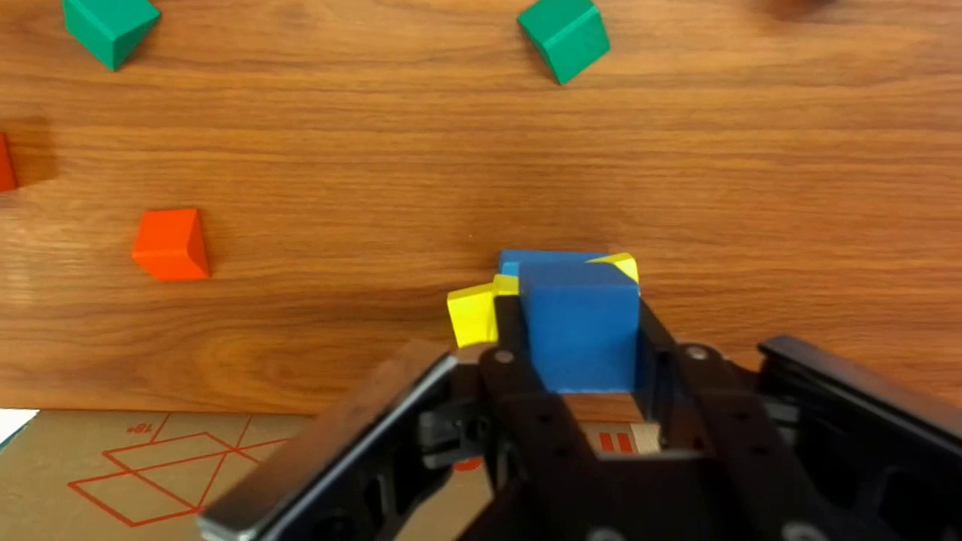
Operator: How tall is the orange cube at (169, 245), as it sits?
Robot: 0.023 m.
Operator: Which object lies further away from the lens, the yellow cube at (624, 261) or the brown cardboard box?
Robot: The brown cardboard box.
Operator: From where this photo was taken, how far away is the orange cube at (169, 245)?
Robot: 0.288 m.
